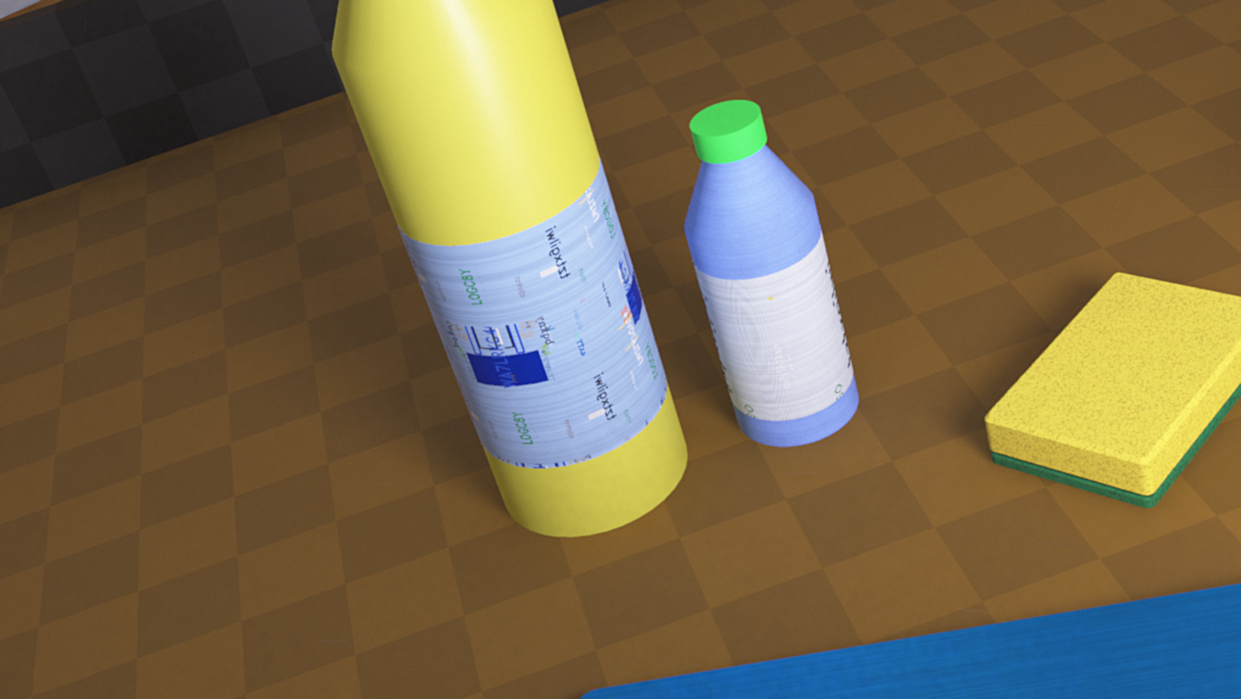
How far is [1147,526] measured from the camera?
675 millimetres

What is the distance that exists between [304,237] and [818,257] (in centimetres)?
43.7

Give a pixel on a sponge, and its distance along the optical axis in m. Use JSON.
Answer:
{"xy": [1124, 390], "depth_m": 0.705}

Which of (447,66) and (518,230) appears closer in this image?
(447,66)

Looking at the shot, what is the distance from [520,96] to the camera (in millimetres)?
651

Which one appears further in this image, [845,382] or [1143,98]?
[1143,98]

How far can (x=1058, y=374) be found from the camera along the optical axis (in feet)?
2.378

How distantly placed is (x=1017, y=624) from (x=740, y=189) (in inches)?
8.22

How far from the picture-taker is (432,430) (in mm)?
858

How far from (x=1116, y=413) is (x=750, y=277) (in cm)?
15.9

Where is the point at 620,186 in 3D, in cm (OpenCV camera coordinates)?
(0.0, -9.6, 101.6)

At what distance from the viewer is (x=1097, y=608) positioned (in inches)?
24.82

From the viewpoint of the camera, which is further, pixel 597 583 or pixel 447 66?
pixel 597 583

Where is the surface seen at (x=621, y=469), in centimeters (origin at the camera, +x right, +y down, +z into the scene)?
(0.1, 5.2, 74.5)

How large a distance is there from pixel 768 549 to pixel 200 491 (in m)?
0.310

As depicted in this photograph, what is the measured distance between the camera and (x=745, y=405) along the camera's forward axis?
77.3cm

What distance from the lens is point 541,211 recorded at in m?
0.674

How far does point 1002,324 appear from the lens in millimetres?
808
